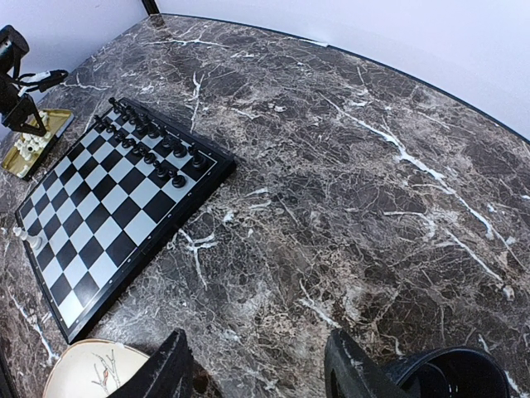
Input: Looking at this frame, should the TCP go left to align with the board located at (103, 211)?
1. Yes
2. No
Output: 1. Yes
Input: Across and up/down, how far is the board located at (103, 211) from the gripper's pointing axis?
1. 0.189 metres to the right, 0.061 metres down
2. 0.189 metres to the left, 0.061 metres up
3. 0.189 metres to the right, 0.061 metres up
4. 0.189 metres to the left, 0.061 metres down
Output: 4. 0.189 metres to the left, 0.061 metres down
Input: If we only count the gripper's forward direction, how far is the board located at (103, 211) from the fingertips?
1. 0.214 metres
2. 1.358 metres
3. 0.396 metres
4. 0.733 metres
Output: 1. 0.214 metres
